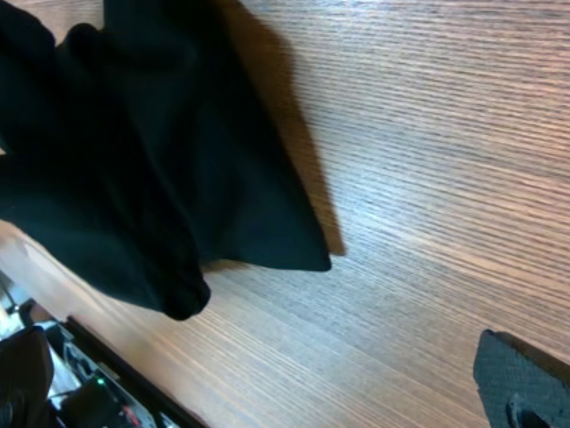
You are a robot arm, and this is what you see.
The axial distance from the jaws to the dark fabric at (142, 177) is 5.0 in.
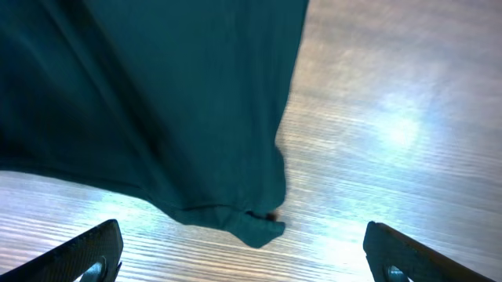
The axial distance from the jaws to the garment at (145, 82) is 6.3 in.
